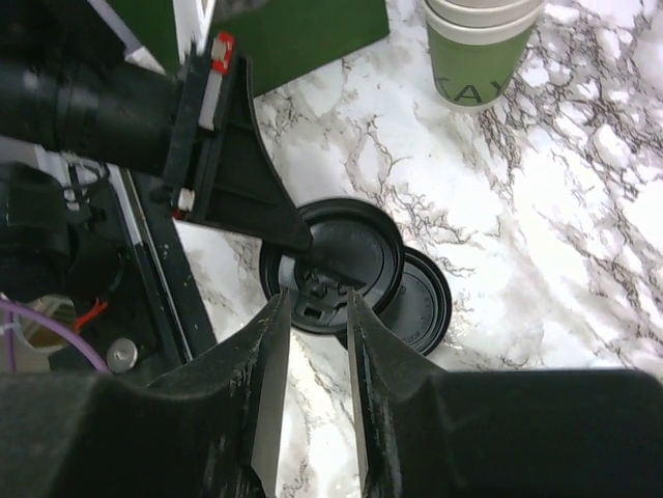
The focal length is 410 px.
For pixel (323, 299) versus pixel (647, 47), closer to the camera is pixel (323, 299).
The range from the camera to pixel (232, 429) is 6.8 cm.
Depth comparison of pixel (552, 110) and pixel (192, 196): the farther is pixel (552, 110).
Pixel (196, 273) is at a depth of 37.8 cm.
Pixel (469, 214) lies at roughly 33.8 cm from the camera.
